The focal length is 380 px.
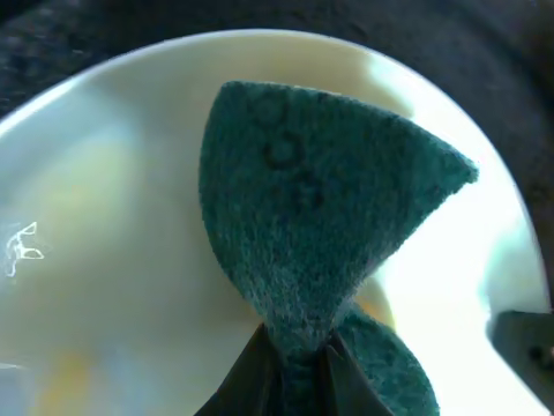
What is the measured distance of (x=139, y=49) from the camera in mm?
96

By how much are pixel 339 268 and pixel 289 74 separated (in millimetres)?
64

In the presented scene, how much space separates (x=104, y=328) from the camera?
10.5 cm

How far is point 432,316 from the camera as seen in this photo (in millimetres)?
134

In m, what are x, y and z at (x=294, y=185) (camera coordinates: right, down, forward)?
(0.004, -0.004, 0.074)

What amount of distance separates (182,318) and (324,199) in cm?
6.2

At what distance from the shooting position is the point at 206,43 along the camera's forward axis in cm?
10.1

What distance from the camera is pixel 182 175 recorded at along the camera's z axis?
0.107 m

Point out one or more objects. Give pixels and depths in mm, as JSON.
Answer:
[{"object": "dark green scrub sponge", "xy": [316, 208], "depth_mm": 74}]

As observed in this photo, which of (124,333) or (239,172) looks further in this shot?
(124,333)

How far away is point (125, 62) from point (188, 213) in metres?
0.042

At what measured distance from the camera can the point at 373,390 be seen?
0.061 m

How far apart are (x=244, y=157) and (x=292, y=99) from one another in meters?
0.015

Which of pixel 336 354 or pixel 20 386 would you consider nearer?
pixel 336 354

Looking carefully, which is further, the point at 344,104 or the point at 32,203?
the point at 32,203

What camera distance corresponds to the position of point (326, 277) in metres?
0.075

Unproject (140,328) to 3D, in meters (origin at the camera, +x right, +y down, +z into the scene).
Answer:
(-0.039, 0.034, 0.108)

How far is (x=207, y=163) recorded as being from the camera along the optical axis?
82 millimetres
